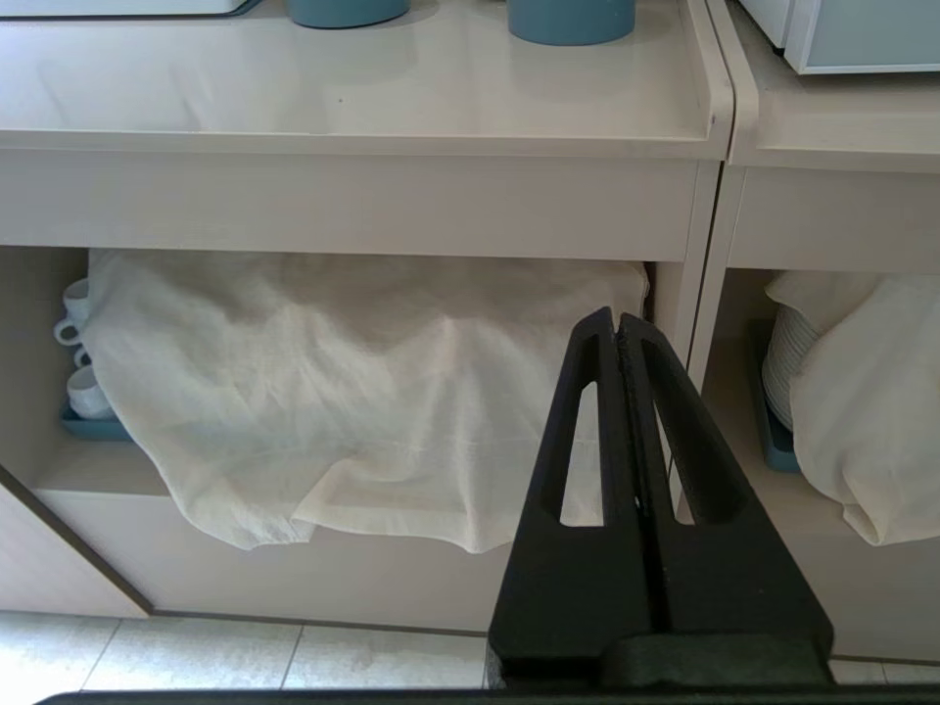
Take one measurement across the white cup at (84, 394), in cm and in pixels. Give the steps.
Actual size: about 7.0 cm
Edge pixels: (74, 372), (97, 419)
Size in the image = sqrt((97 - 74)^2 + (419 - 372)^2) = 52 px
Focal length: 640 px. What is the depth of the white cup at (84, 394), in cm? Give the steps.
Depth = focal length * actual size / size in the image = 640 * 7.0 / 52 = 86.2 cm
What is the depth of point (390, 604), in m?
0.987
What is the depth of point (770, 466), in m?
0.829
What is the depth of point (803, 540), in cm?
77.5
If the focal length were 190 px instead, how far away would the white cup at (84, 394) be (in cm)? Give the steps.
Depth = focal length * actual size / size in the image = 190 * 7.0 / 52 = 25.6 cm
